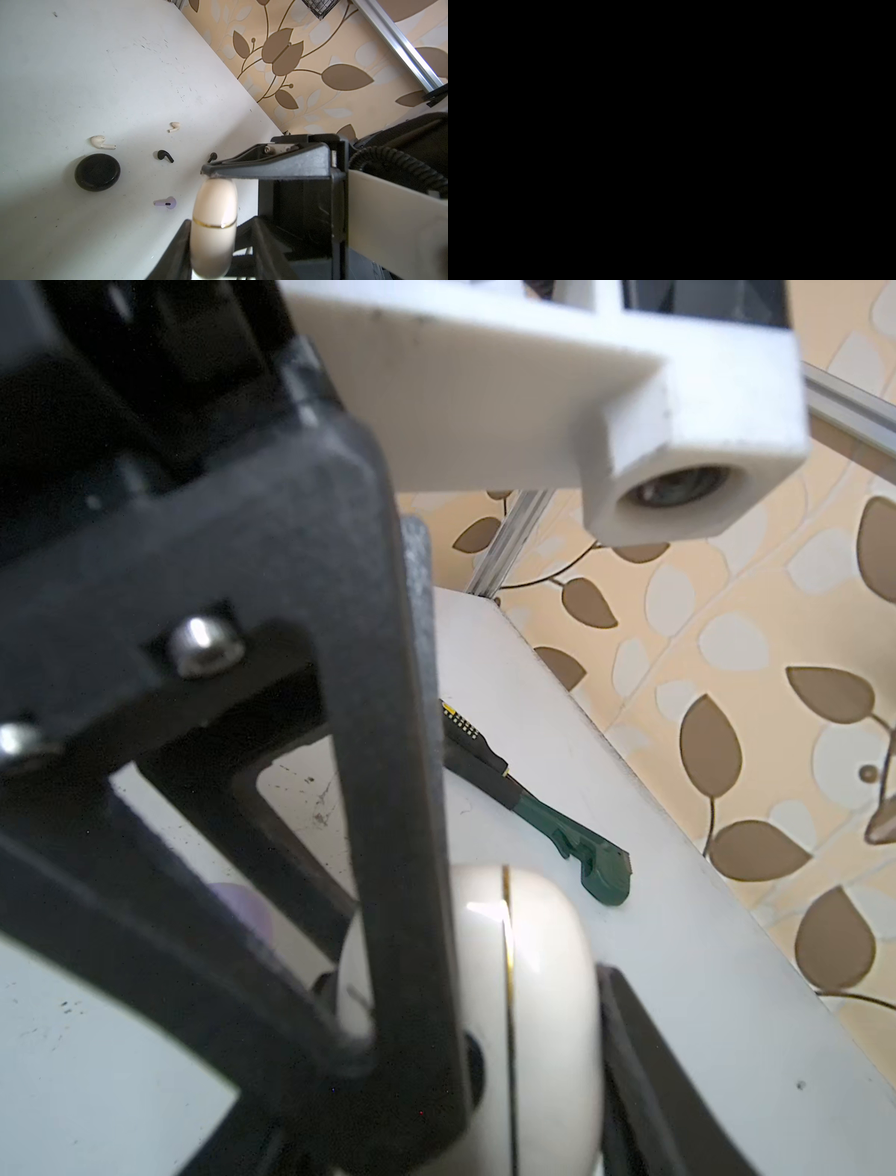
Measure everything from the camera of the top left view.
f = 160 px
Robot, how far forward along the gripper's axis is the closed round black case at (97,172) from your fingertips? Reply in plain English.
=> To be level with the closed round black case at (97,172), the gripper must still advance 10.9 centimeters.
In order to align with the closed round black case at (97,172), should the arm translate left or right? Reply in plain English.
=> Aligning the TCP with the closed round black case at (97,172) requires a shift to the left.
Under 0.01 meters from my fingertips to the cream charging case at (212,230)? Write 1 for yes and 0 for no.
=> 0
